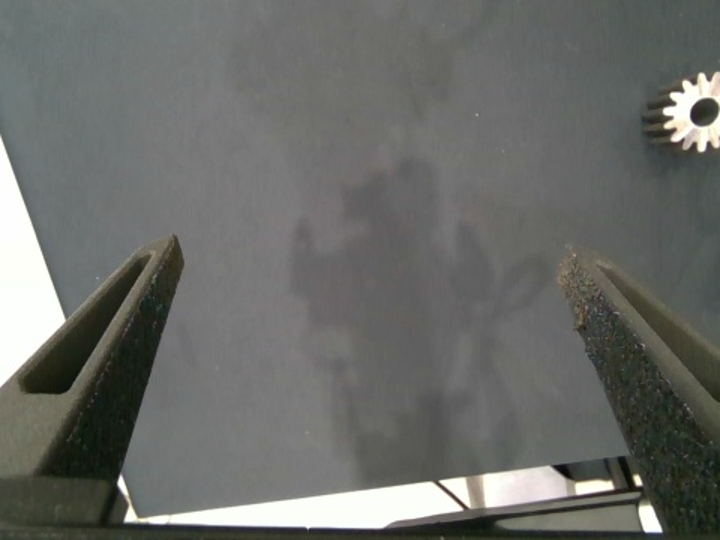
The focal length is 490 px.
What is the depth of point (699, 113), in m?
0.275
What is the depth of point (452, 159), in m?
0.314
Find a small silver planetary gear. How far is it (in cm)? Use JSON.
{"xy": [692, 117], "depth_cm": 27.7}
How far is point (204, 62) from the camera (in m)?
0.318
